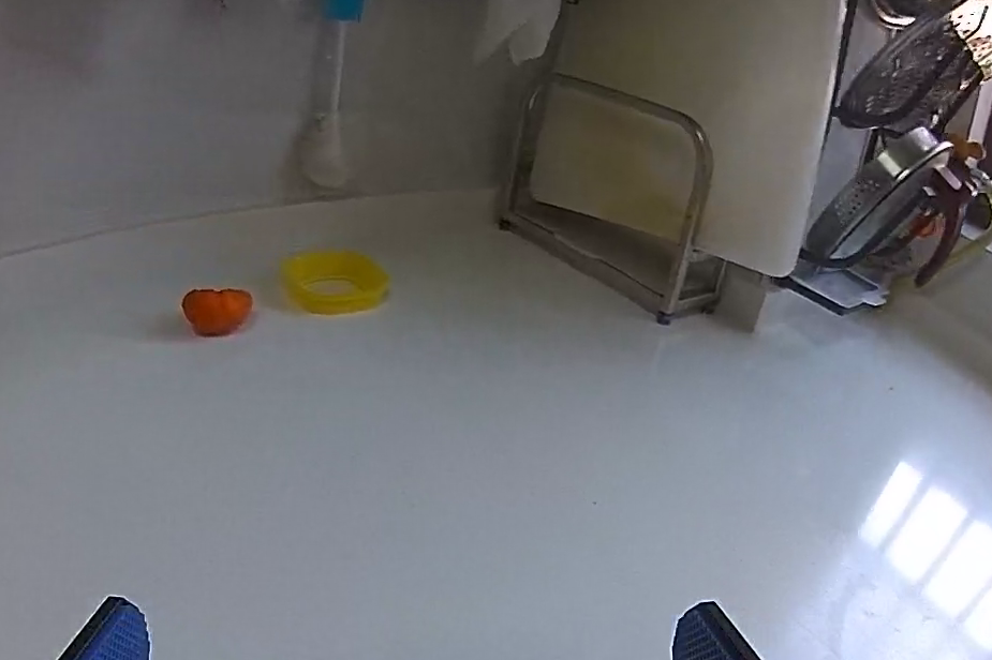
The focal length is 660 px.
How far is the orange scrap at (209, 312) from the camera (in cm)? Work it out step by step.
Real size: about 4.6 cm
Edge pixels: (182, 312), (252, 312)
Size in pixels = 252 - 182 = 70 px
Depth = focal length * real size / size in pixels = 660 * 4.6 / 70 = 43.4 cm
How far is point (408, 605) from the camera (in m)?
0.263
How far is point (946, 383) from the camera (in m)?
0.522
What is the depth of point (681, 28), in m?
0.432
